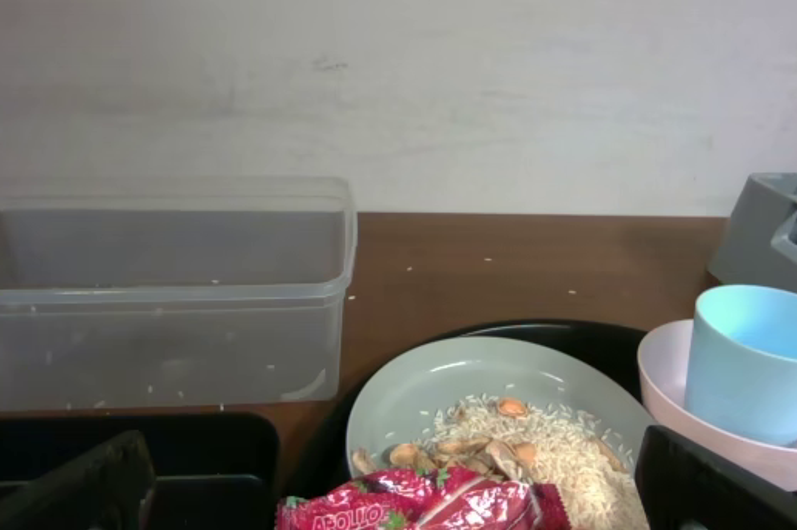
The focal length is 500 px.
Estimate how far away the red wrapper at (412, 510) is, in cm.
23.7
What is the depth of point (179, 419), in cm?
27.1
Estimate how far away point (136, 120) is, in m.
0.560
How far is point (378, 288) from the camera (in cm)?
47.2
